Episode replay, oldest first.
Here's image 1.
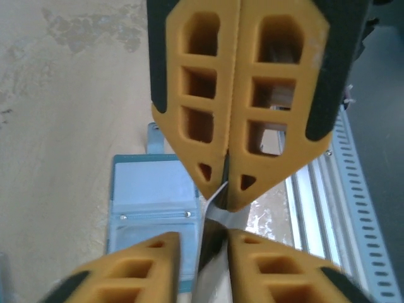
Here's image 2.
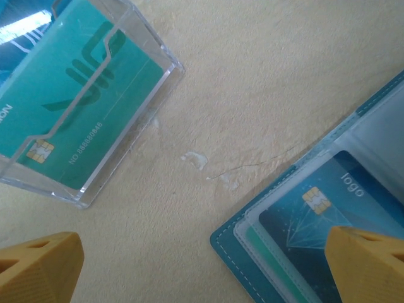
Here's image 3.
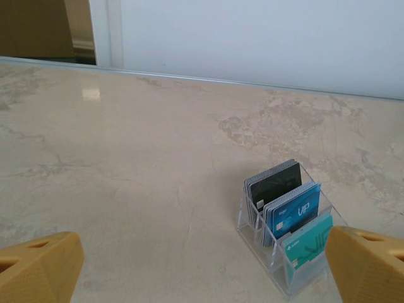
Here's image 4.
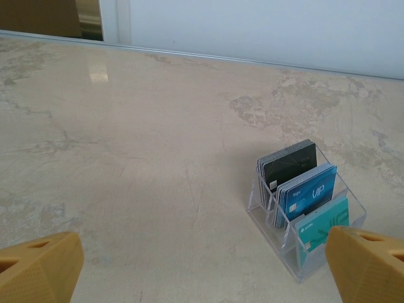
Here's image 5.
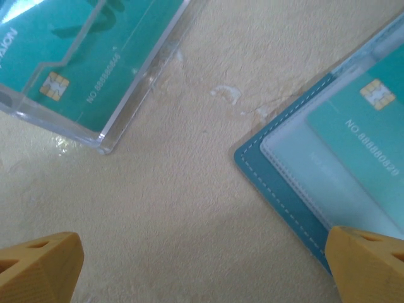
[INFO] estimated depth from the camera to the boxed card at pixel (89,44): 0.111 m
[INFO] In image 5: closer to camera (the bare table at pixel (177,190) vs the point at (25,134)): the bare table at pixel (177,190)
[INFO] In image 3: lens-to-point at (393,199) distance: 0.404 m
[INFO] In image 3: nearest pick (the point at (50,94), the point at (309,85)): the point at (50,94)
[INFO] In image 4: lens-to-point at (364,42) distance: 0.630 m
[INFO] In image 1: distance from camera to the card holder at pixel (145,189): 0.294 m
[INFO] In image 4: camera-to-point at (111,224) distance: 0.270 m
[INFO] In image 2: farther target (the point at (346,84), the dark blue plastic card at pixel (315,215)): the point at (346,84)
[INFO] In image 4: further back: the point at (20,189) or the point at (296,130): the point at (296,130)
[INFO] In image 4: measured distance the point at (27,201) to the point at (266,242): 0.275 m
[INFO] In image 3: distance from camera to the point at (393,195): 0.408 m
